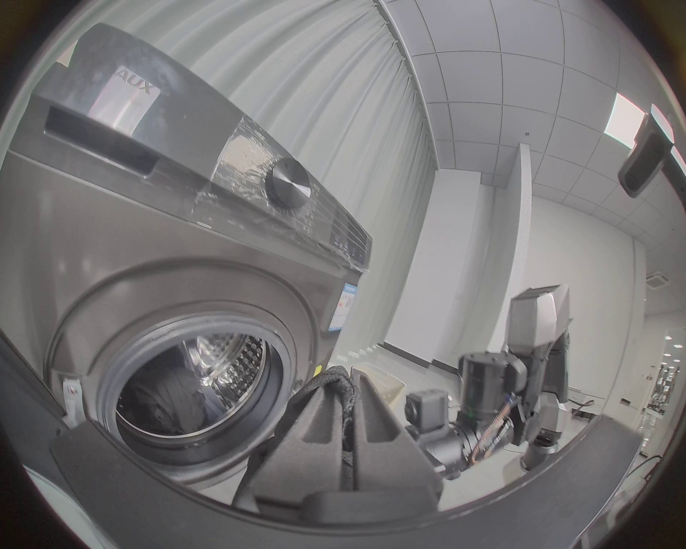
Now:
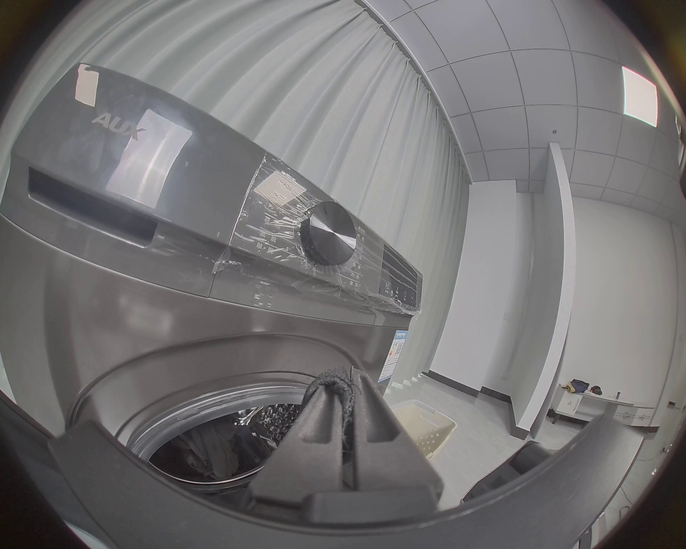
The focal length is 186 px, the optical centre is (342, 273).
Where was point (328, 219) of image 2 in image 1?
[288, 172]
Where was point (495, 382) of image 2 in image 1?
[445, 355]
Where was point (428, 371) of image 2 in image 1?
[384, 343]
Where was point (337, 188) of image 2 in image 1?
[304, 152]
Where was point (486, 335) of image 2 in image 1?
[438, 311]
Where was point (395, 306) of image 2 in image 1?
[344, 258]
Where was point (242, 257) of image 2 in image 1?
[219, 192]
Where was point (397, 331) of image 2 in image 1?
[346, 284]
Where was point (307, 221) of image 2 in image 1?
[271, 171]
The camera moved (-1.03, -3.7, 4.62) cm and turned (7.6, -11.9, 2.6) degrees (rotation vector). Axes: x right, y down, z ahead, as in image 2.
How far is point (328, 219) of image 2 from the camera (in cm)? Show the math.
Same point in image 1: (288, 172)
Lens distortion: too large to triangulate
Estimated depth ≈ 16.8 cm
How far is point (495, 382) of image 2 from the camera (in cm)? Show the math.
Same point in image 1: (445, 355)
Lens distortion: too large to triangulate
Estimated depth ≈ 171.7 cm
